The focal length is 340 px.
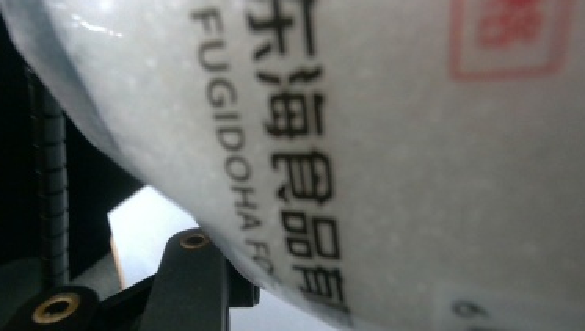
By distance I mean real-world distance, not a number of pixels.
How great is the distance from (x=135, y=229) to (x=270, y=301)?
0.614 feet

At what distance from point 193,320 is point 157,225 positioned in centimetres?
29.4

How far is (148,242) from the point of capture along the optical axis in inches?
12.60

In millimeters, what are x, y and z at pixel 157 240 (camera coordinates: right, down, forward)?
(-127, 71, 315)

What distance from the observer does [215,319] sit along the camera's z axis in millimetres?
64

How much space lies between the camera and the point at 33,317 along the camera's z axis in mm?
63

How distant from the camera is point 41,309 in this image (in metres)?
0.065

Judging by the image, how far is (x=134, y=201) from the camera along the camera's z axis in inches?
14.81

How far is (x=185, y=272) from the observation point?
3.01 inches

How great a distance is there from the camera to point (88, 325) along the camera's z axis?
63 millimetres

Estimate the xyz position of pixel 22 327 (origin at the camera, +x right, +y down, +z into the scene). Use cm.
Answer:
(-5.0, 3.0, 6.1)

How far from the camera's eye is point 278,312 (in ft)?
0.720

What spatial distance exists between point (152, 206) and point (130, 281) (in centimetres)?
8.6

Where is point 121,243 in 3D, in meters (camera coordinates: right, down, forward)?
(-0.173, 0.079, 0.337)

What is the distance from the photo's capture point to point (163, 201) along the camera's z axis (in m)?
0.353
